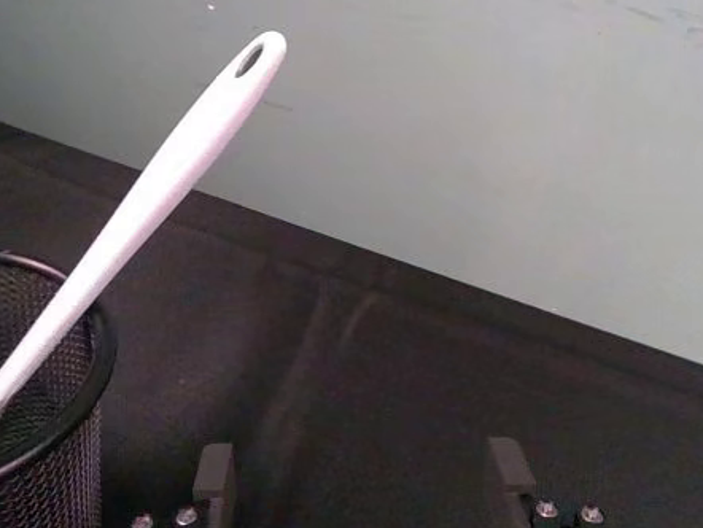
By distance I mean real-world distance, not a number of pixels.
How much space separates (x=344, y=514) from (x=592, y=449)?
13.0 cm

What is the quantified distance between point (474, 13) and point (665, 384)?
15.70 inches

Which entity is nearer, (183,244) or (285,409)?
(285,409)

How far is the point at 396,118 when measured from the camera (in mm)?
682

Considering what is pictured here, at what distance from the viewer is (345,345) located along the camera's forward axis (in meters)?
0.338

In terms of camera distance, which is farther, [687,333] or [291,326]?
[687,333]

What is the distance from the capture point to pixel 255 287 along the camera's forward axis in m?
0.360

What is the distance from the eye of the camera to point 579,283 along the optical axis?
0.731 m

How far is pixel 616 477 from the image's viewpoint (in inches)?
12.05

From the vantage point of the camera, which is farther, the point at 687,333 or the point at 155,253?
the point at 687,333

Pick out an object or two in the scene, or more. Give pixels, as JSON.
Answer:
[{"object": "spoon", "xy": [134, 239]}]

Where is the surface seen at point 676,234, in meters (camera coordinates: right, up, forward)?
(0.338, 0.031, 0.668)

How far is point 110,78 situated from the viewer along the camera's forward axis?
757 millimetres

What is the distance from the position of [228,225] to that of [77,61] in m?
0.506

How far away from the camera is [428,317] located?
367mm

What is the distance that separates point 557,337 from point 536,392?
0.155 feet

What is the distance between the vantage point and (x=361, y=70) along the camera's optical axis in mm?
664

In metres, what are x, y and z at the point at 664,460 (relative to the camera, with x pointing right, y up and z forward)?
(0.153, -0.096, 0.320)
